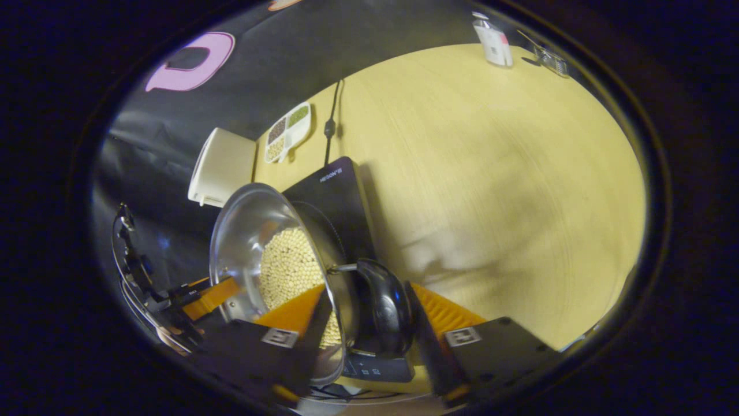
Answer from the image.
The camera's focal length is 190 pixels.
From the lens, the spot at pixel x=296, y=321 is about 8.2 cm away.
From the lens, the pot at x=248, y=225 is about 22.6 cm away.
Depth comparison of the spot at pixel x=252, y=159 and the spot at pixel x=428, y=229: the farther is the spot at pixel x=252, y=159.
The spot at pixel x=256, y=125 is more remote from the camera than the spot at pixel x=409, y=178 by 25.0 cm.
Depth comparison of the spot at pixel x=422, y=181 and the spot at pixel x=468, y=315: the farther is the spot at pixel x=422, y=181.
